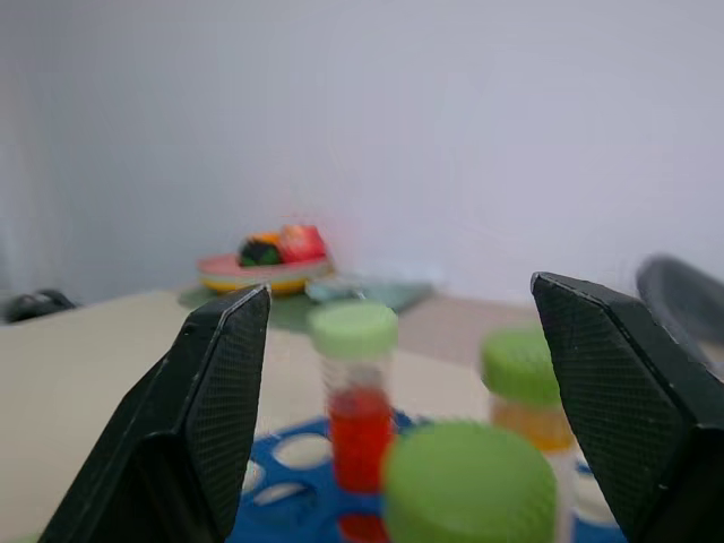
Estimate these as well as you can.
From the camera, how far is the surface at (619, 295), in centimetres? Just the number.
7.8
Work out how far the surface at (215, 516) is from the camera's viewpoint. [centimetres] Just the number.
6.5
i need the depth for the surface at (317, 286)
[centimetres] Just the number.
54.2
